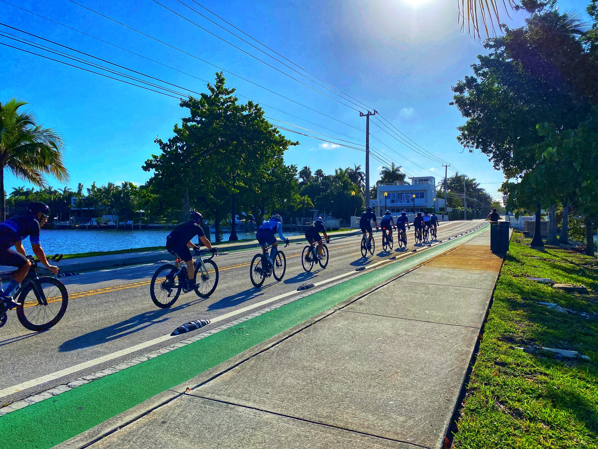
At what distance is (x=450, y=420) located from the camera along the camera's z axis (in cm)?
311

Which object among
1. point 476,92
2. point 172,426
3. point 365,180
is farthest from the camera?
point 365,180

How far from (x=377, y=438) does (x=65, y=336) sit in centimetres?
488

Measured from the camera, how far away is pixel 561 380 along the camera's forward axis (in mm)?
3918

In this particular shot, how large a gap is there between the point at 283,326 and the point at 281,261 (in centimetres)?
460

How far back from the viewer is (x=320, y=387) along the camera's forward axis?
3727 mm

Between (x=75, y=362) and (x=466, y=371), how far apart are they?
446 cm

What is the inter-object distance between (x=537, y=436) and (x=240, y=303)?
5.73m

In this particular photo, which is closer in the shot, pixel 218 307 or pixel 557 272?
pixel 218 307

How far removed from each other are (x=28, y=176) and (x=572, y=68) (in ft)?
74.2

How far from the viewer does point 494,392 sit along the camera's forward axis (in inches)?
143

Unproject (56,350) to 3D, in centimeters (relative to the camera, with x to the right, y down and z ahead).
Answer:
(-317, 164, 514)

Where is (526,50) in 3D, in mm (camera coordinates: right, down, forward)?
(7778, -5934, 13445)

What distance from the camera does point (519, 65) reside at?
14.9 m

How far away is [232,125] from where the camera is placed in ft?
86.1

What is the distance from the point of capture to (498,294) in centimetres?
827

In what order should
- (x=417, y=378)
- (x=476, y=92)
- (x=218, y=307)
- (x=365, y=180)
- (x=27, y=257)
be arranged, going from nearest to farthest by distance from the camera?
(x=417, y=378) < (x=27, y=257) < (x=218, y=307) < (x=476, y=92) < (x=365, y=180)

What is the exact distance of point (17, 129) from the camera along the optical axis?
59.4 ft

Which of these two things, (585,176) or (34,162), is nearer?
(585,176)

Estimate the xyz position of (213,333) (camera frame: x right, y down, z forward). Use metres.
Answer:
(-1.26, 1.60, 5.79)

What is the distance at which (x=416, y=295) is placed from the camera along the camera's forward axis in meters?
7.84

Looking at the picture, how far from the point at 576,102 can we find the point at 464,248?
26.8 ft

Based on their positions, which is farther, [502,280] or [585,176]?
[502,280]
